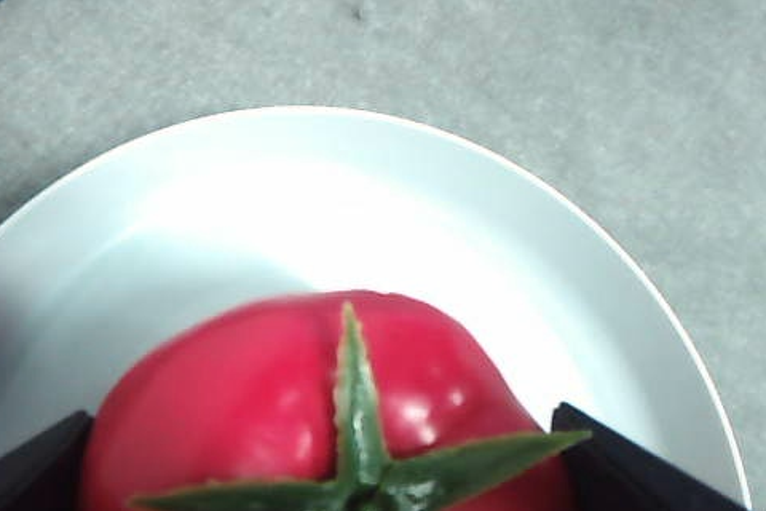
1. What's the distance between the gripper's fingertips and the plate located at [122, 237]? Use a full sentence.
Measured from the fingertips, the plate located at [122, 237] is 0.077m away.
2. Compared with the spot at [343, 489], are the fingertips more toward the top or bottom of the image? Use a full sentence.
The fingertips are closer to the top edge than the spot at [343, 489].
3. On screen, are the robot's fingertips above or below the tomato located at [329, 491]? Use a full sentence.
The robot's fingertips appear above the tomato located at [329, 491] in the 2D image.
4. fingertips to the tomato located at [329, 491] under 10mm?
No.
